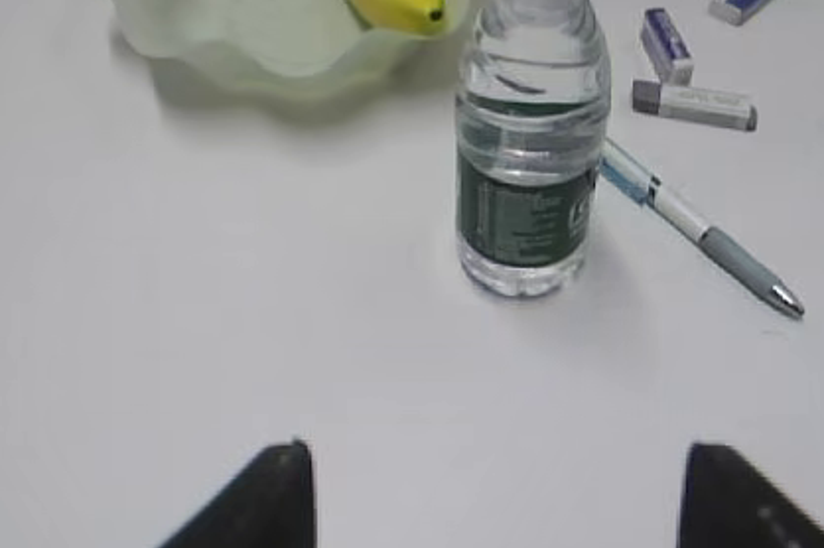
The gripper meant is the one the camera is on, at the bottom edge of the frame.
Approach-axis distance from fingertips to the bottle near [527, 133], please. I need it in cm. 23.5
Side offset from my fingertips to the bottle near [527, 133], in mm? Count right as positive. 15
